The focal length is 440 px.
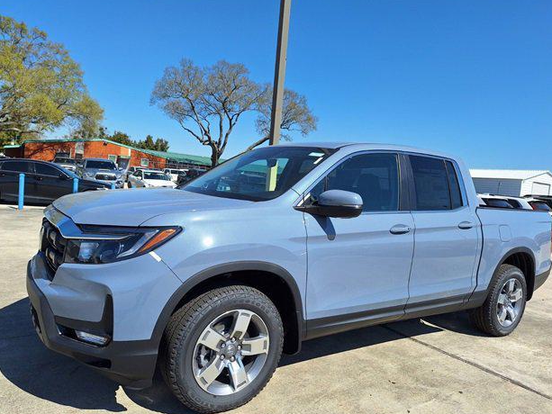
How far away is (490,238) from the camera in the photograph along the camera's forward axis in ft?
13.5

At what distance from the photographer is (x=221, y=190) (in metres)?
3.43

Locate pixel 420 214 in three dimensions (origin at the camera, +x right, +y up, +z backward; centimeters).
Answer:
(119, -6, -359)

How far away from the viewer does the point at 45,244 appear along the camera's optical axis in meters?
2.95

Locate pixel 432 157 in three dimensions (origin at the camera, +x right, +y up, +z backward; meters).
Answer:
(1.44, 0.46, -4.02)

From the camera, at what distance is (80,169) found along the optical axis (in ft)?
70.4

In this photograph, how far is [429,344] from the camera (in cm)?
424

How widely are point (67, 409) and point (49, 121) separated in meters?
45.6

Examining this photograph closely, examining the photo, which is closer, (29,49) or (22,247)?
(22,247)

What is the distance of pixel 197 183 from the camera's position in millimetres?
3831

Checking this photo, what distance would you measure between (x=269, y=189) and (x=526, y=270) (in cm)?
334

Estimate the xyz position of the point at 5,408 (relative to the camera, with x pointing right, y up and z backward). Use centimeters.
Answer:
(-161, -120, -258)

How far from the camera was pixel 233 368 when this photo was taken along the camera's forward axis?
2743 millimetres

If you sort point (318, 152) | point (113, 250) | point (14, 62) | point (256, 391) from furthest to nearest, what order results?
point (14, 62) > point (318, 152) > point (256, 391) > point (113, 250)

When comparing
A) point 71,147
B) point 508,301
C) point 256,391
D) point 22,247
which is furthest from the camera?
point 71,147

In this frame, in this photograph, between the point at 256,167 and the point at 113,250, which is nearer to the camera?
the point at 113,250

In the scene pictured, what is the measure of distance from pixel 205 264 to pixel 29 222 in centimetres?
859

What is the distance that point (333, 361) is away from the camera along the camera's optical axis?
12.0 ft

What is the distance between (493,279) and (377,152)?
6.09 feet

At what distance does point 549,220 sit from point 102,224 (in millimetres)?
4754

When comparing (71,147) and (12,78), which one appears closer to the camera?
(12,78)

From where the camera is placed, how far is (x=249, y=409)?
2.81 meters

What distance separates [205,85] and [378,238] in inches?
1688
